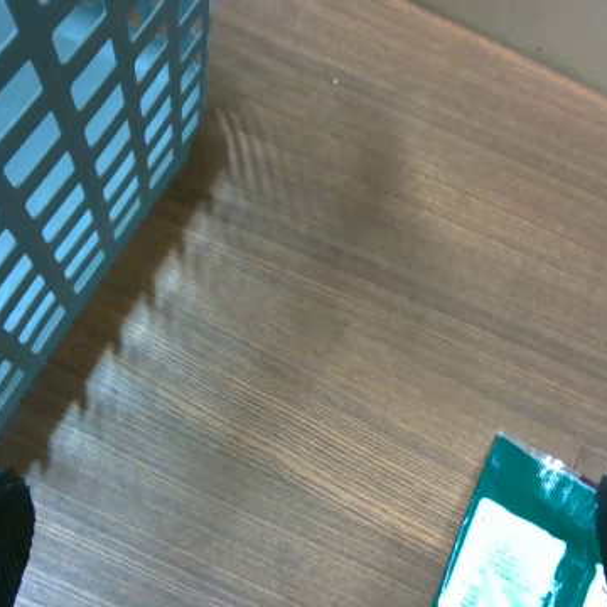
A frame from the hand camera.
Question: How far apart are the fingertips and the crinkled pale green packet? In cm, please. Tell me briefly.
Answer: 26.3 cm in a straight line.

